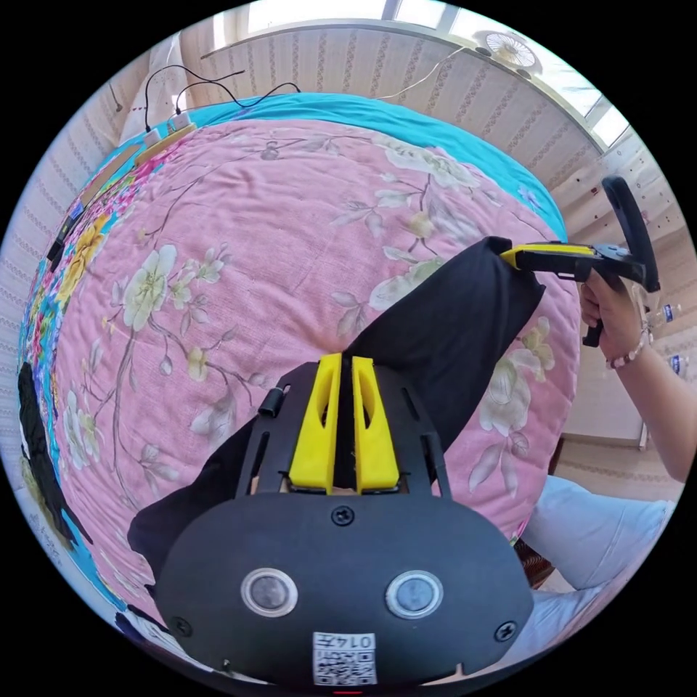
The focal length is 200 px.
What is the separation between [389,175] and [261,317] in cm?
27.7

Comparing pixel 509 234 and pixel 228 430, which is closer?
pixel 228 430

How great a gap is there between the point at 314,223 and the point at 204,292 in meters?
0.147

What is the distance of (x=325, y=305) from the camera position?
19.5 centimetres

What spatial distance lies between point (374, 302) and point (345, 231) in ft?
0.311

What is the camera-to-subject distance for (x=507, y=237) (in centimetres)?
23.3

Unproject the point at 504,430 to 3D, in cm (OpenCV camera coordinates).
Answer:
(18.2, 8.9, 19.1)

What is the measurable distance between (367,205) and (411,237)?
7.2cm

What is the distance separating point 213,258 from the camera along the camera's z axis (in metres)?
0.187

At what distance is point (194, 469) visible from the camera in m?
0.158

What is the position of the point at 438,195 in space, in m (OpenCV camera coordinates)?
(0.130, -0.236, 0.231)

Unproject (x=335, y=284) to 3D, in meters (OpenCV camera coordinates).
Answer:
(-0.016, -0.071, 0.199)

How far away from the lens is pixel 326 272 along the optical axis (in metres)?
0.200

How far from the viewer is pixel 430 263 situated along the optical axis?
211mm

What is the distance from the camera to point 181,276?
179 mm

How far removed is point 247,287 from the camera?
0.620ft

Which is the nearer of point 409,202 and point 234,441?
point 234,441

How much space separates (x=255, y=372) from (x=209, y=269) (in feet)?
0.432

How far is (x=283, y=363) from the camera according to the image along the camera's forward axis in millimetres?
183

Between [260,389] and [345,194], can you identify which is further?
[345,194]

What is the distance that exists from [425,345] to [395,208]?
181mm
